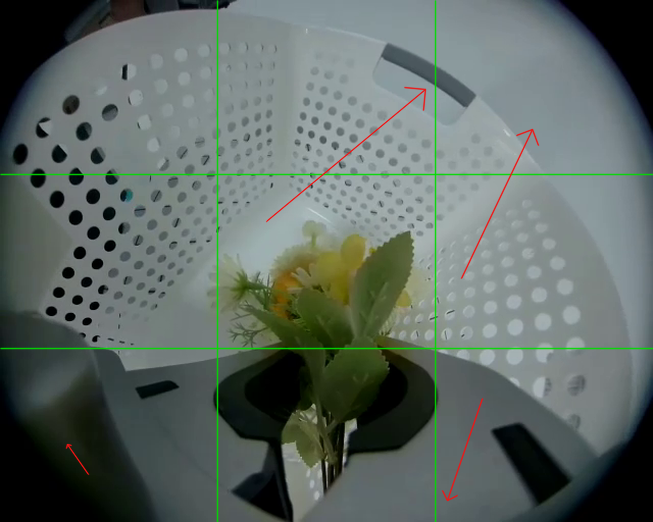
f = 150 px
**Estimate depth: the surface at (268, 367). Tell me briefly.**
About 63 mm.

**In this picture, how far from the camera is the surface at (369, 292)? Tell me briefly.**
Around 80 mm.

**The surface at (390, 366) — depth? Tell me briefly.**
Close to 64 mm.

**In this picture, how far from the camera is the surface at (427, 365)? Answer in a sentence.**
Its depth is about 58 mm.

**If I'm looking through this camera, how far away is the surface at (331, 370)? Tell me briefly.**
About 70 mm from the camera.

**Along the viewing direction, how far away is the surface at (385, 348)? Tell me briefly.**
76 mm from the camera.

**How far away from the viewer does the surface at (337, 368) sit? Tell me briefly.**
Close to 70 mm.

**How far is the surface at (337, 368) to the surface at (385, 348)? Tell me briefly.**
Best guess: 29 mm.

